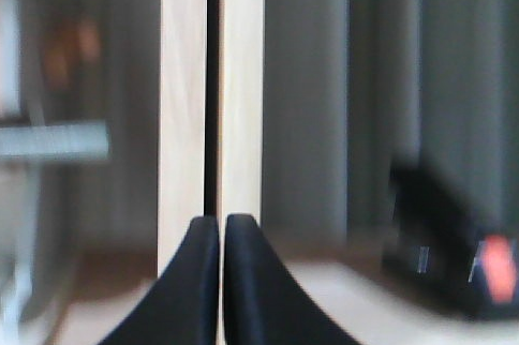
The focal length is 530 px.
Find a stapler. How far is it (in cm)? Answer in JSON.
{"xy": [456, 255], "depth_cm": 37.3}
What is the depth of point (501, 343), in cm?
33.6
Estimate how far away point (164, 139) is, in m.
0.241
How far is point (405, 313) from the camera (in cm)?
37.5
